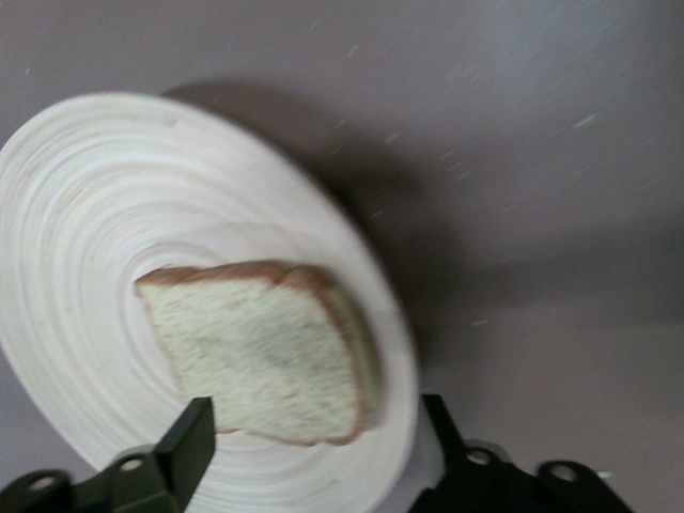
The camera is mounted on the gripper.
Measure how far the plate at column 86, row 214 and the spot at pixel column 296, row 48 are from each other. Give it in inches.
That's roughly 7 inches.
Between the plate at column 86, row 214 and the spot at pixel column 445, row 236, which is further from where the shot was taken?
The plate at column 86, row 214 is deeper.
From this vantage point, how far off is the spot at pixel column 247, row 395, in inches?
The depth is 10 inches.
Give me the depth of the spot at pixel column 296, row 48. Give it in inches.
Approximately 8 inches.
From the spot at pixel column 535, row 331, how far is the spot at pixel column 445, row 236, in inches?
3 inches
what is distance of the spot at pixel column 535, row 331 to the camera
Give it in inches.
About 9 inches from the camera.
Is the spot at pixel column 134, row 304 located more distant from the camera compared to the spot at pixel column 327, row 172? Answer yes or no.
Yes
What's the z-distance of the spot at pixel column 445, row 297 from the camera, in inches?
It's 9 inches away.
